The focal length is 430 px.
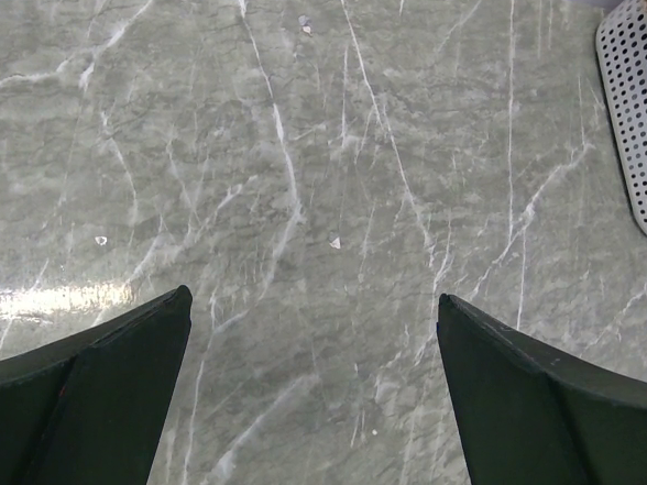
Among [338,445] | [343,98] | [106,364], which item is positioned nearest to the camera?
[106,364]

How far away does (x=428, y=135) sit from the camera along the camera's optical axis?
42.2 cm

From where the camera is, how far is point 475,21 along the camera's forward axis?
0.473 meters

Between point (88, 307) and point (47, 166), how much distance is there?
9.9 centimetres

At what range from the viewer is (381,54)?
415 millimetres

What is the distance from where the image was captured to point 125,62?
323 millimetres

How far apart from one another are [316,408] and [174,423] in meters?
0.106

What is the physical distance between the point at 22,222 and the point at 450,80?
1.305 feet

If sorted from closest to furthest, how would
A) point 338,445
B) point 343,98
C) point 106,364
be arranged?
point 106,364 → point 338,445 → point 343,98

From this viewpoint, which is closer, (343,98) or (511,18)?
(343,98)

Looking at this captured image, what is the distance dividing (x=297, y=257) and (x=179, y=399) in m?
0.136

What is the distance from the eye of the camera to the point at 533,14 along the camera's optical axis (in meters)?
0.514

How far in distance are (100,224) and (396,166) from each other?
252 mm

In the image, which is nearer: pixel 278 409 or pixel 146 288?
pixel 146 288

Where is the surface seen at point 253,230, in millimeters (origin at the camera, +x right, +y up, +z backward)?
(-55, 9, -339)

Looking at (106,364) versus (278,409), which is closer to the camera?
(106,364)

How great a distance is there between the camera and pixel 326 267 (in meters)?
0.358

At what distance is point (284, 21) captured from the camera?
380 mm

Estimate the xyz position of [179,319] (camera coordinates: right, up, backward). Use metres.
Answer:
(-0.047, -0.025, -0.140)

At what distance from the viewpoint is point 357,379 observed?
13.87 inches

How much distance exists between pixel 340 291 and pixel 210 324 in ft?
0.354

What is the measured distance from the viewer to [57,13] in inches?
12.21

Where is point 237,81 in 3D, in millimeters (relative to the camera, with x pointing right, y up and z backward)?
(-71, 131, -354)
